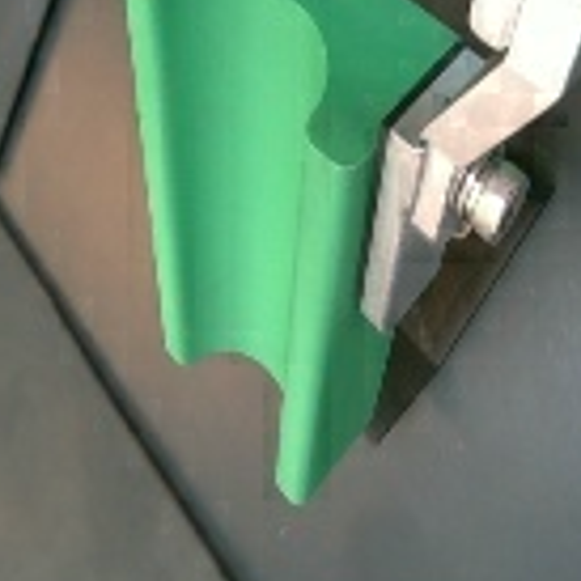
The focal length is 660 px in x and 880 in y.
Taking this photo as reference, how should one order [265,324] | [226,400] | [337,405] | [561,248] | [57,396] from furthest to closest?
[57,396], [226,400], [561,248], [265,324], [337,405]

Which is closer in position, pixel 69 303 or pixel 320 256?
pixel 320 256

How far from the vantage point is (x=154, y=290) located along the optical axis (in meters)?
0.390

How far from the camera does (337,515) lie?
0.341 meters

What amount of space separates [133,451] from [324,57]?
305mm

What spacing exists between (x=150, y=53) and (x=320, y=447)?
0.080 metres

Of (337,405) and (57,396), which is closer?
(337,405)

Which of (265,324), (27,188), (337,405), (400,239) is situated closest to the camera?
(400,239)

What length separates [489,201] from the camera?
10.4 centimetres

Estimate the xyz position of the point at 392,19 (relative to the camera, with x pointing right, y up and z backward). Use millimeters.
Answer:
(19, 38, -124)

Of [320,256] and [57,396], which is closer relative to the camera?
[320,256]

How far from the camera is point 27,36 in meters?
0.414

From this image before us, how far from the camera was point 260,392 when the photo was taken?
0.359 meters

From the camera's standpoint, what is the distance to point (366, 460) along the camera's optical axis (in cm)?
33.2

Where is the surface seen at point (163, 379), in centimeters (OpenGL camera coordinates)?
(-7.6, -4.0, -39.1)

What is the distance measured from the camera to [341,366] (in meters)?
0.146

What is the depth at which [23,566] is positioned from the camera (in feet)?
1.183

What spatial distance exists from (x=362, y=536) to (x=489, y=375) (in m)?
0.090

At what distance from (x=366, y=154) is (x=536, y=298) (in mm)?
208

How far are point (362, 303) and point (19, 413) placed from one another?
0.323 meters

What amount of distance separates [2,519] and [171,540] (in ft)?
0.323

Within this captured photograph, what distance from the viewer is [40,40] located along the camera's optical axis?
1.390 ft

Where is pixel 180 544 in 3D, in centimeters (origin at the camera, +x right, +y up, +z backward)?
(-6.2, -10.8, -37.0)
